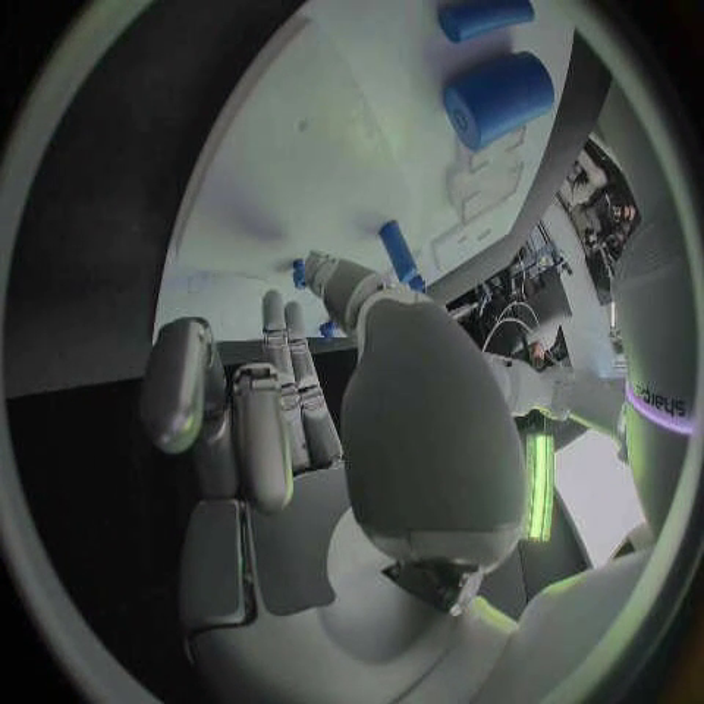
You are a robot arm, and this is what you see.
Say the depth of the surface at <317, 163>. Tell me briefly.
Somewhere near 3.4 in.
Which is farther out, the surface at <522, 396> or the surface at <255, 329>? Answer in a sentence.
It's the surface at <522, 396>.
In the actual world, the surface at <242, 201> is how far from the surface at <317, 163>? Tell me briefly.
About 1.7 in.
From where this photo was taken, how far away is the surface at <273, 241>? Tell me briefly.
Around 4.8 in.
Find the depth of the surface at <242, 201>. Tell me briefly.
Estimated at 3.4 in.
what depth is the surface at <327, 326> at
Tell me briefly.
Roughly 11.7 in from the viewpoint.
